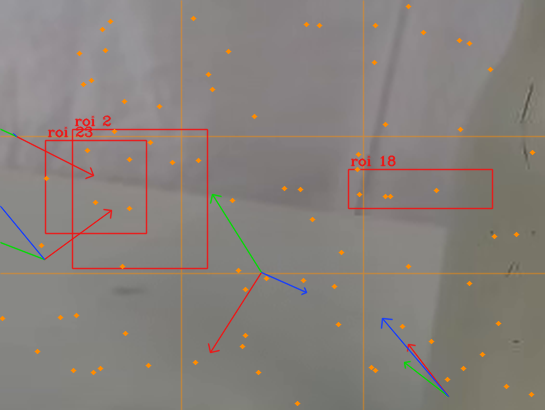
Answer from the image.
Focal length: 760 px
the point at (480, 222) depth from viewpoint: 19.1 cm
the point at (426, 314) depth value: 43.8 cm
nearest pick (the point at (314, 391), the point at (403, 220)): The point at (314, 391)
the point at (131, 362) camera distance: 38.0 cm
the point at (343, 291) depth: 45.9 cm
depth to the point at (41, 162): 69.7 cm
